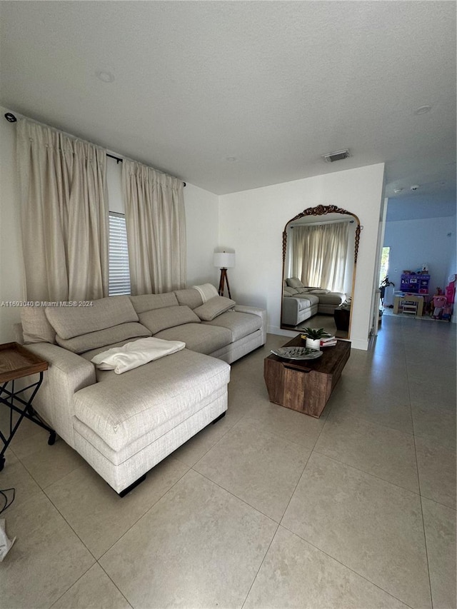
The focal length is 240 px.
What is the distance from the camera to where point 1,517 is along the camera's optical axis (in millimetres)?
1161

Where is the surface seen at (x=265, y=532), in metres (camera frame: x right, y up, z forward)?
(0.17, -1.08, 1.11)

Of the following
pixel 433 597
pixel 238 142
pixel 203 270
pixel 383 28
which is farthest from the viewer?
pixel 203 270

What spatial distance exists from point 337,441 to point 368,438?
24cm

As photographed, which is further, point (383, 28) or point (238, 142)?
point (238, 142)

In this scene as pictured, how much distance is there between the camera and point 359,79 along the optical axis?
5.55 feet

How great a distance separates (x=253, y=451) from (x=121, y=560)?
862 mm

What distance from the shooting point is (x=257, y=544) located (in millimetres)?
1066

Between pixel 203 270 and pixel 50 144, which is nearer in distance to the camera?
pixel 50 144

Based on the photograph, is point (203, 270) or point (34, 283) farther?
point (203, 270)

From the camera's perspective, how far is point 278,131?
2.36 metres

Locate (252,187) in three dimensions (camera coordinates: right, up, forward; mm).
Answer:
(420, 2055, 4141)

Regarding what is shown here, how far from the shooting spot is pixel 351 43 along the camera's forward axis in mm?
1431

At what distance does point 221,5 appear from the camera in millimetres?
1227

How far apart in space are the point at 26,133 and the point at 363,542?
3690mm

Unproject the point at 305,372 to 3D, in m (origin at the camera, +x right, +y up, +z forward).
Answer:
(0.64, -0.57, 1.98)

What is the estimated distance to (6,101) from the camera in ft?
6.42

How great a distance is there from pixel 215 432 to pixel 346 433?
98cm

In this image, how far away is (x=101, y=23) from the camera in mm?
1314

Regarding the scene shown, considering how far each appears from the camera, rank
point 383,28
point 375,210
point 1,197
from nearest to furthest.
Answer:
point 383,28
point 1,197
point 375,210

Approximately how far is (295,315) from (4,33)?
4.03 meters

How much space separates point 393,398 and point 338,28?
2.79m

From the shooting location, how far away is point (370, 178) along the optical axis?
10.5 ft
